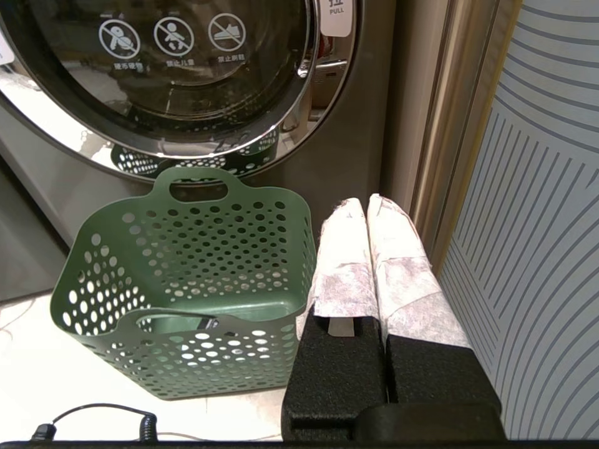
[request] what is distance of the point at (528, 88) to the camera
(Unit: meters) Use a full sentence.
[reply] The range from the camera to the point at (528, 88) is 0.281 meters.
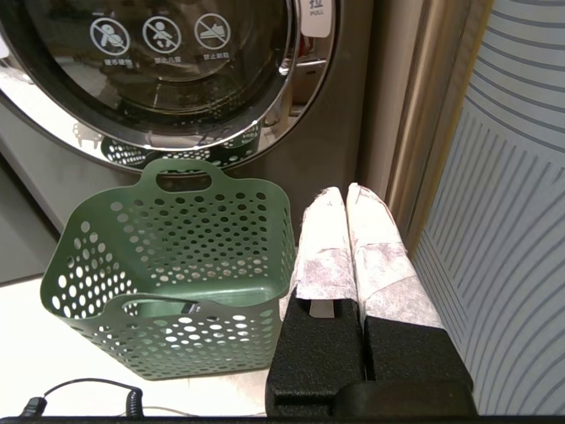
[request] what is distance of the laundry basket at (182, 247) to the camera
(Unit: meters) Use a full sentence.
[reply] The range from the camera to the laundry basket at (182, 247) is 0.824 meters.
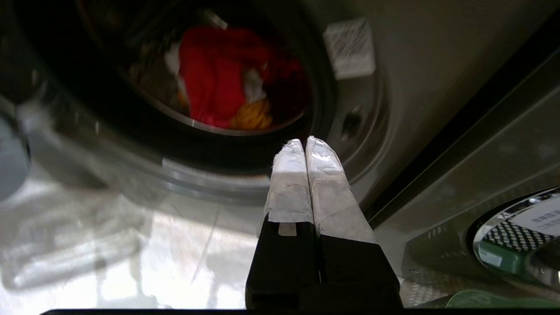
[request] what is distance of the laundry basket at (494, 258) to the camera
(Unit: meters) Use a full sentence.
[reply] The range from the camera to the laundry basket at (494, 258) is 0.476 meters.
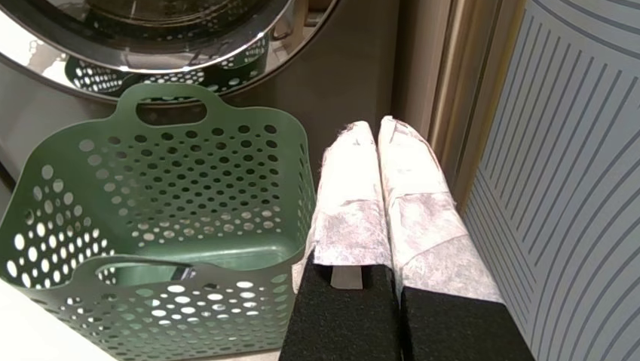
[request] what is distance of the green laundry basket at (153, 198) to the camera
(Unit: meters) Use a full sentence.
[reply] The range from the camera to the green laundry basket at (153, 198) is 0.817 meters.
